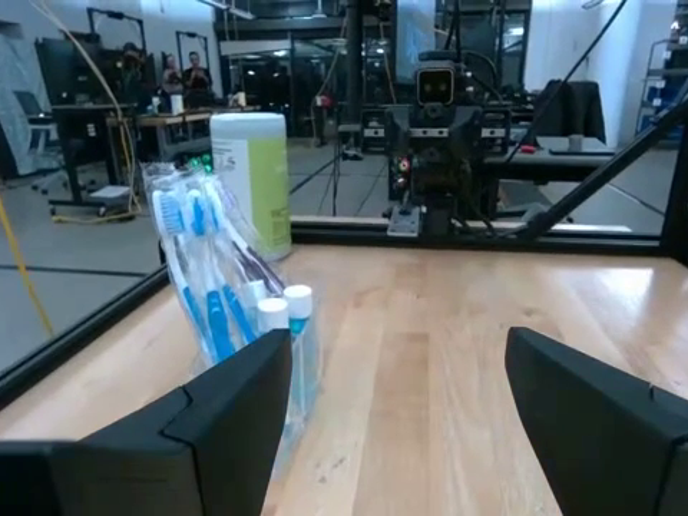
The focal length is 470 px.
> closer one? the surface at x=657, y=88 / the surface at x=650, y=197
Looking at the surface at x=657, y=88 and the surface at x=650, y=197, the camera sits closer to the surface at x=650, y=197.
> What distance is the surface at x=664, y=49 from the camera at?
From the viewpoint of this photo, the surface at x=664, y=49 is 16.8 feet away.
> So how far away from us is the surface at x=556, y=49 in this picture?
The surface at x=556, y=49 is at a depth of 14.9 feet.
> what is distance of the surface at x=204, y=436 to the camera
The distance between the lens and the surface at x=204, y=436 is 0.2 feet.
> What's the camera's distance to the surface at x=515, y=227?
The distance between the camera and the surface at x=515, y=227 comes out to 2.4 feet.
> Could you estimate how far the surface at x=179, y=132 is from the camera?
The surface at x=179, y=132 sits 16.5 feet from the camera.
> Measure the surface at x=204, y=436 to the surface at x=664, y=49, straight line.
The distance from the surface at x=204, y=436 to the surface at x=664, y=49 is 21.9 feet.
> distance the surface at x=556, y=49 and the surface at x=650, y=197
In the real scene, the surface at x=556, y=49 and the surface at x=650, y=197 are separated by 5.8 feet, point to point.
